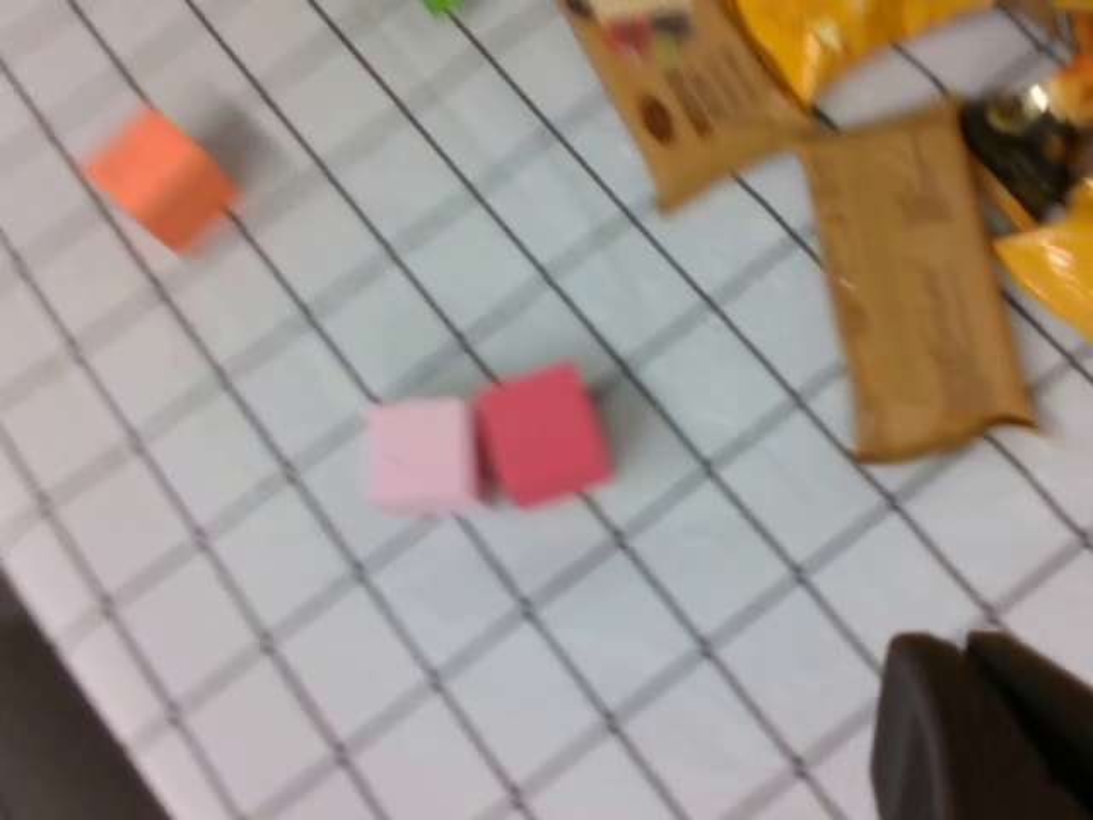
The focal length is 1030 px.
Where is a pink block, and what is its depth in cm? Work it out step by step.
Position in the image: (417, 456)
Edges: (418, 398), (425, 512)
Apparent size = sqrt((425 - 418)**2 + (512 - 398)**2) = 114 px
Actual size ~ 4.0 cm
Distance from the camera = focal length * actual size / apparent size = 1030 * 4.0 / 114 = 36.1 cm
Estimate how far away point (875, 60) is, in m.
0.399
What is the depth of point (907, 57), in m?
0.400
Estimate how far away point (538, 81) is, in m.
0.415
